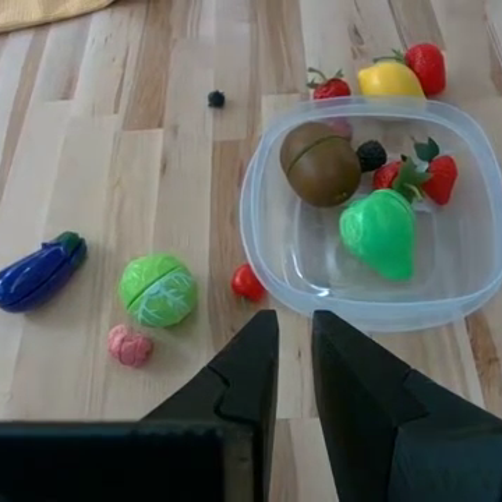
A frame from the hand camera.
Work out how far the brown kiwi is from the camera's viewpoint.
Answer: ~0.324 meters
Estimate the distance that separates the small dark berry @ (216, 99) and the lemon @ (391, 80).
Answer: ~0.148 meters
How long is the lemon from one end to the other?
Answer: ~0.048 meters
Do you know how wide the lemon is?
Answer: ~0.030 meters
